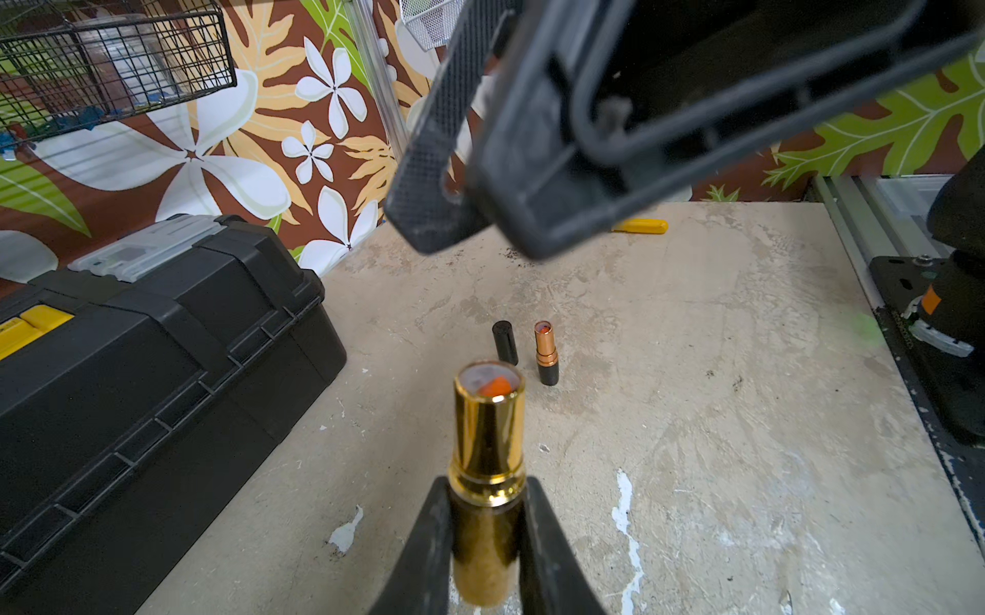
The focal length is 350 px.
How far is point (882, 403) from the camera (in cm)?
26.3
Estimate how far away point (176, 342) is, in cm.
25.6
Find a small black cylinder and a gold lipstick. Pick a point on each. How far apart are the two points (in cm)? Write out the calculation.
Small black cylinder: pixel (500, 329), depth ≈ 34.0 cm
Gold lipstick: pixel (487, 472), depth ≈ 7.9 cm
Difference across the image ≈ 1.6 cm
Depth difference = 34.0 - 7.9 = 26.1 cm
Distance = sqrt(difference across the image^2 + depth difference^2) = sqrt(1.6^2 + 26.1^2) = 26.1 cm
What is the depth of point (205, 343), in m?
0.270
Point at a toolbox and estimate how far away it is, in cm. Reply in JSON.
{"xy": [162, 374], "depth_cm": 25.3}
